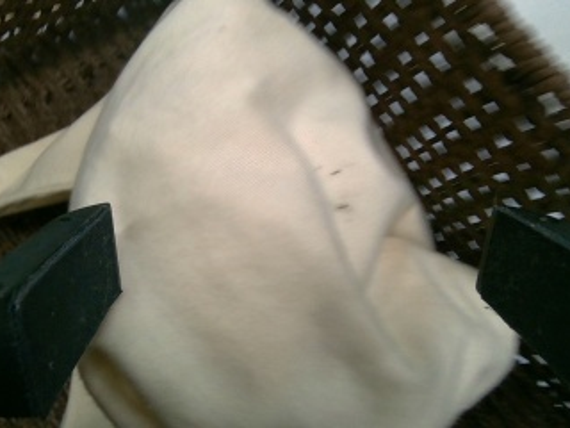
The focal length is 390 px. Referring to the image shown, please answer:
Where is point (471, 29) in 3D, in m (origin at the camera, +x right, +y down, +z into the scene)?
(0.065, -0.064, 0.139)

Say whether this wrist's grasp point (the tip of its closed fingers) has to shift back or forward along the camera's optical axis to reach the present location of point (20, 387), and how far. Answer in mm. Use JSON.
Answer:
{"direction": "back", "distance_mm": 57}

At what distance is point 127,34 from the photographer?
0.224m

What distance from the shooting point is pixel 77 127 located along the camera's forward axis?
176mm

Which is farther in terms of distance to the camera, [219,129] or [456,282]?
[456,282]

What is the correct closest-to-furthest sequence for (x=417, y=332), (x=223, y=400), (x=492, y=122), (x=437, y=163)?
1. (x=223, y=400)
2. (x=417, y=332)
3. (x=492, y=122)
4. (x=437, y=163)

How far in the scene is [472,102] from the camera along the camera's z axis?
15.4 centimetres

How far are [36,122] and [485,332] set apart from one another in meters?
0.231

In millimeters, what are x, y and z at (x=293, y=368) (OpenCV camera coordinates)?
(2, 41, 102)

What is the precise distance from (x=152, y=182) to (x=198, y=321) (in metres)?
0.041

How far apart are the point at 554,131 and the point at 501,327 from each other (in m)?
0.075

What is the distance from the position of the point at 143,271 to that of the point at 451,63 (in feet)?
0.442

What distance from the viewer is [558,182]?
14.4cm

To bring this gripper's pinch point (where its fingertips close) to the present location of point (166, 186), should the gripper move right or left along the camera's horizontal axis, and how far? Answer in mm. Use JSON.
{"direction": "left", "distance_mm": 36}

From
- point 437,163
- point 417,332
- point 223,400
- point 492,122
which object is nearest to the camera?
point 223,400

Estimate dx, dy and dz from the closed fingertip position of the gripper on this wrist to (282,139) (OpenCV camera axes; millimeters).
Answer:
(-3, -25, 7)

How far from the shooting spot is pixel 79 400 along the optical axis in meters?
0.158

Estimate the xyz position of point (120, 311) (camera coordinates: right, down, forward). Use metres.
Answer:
(-0.046, 0.027, 0.104)

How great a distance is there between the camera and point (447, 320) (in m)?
0.133

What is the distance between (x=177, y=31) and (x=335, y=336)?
0.348 ft

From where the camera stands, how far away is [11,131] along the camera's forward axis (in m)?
0.193

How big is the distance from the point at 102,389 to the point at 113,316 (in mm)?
24

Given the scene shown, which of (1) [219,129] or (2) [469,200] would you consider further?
(2) [469,200]

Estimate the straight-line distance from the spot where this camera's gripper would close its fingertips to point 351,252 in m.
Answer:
0.021

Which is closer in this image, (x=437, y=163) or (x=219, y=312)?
(x=219, y=312)

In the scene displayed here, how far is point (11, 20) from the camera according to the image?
192mm

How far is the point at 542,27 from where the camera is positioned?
30.4cm
